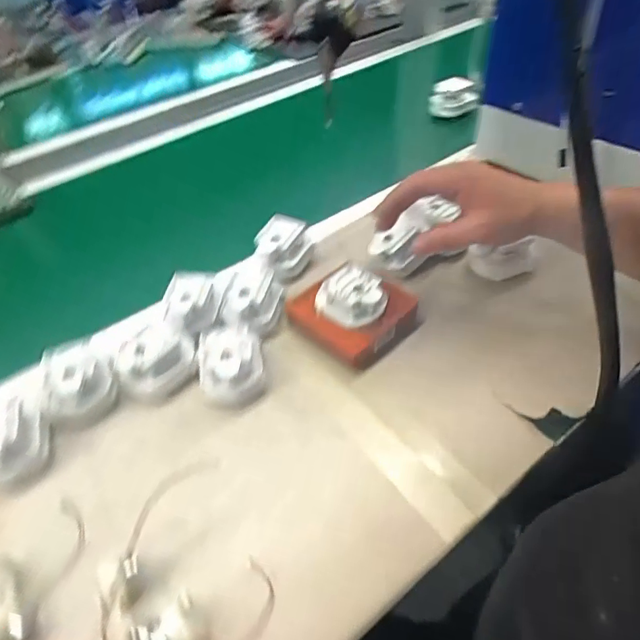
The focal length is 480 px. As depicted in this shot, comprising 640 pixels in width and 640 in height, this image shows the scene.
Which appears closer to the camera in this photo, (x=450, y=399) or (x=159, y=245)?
(x=450, y=399)

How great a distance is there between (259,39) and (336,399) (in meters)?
1.038

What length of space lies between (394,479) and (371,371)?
0.349 ft

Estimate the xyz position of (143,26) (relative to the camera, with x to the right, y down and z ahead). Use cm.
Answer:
(-46.2, -76.6, 125.8)

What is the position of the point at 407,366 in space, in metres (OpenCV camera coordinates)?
(0.086, 0.045, 0.468)

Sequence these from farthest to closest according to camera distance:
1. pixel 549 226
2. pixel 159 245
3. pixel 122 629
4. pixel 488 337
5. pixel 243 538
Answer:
pixel 159 245
pixel 488 337
pixel 549 226
pixel 243 538
pixel 122 629

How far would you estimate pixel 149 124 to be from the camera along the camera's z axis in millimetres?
961

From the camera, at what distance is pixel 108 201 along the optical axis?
0.878 m

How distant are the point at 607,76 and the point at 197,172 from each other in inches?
27.09

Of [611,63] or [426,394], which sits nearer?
[426,394]

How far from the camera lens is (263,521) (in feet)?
1.191

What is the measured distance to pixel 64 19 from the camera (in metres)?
1.105

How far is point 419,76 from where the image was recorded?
1028 mm

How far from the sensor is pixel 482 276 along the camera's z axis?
0.523 m

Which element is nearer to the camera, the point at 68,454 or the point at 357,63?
the point at 68,454

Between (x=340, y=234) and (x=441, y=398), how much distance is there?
0.245 metres

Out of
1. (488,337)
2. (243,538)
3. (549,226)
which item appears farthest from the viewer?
(488,337)

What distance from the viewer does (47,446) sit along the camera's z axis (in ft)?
1.353

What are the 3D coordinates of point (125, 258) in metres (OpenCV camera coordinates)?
(-0.388, -0.123, 0.961)

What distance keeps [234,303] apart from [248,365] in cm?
7.4

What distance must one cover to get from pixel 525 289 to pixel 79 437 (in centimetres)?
46.0

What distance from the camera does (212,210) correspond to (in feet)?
3.303

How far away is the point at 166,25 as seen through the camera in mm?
1254
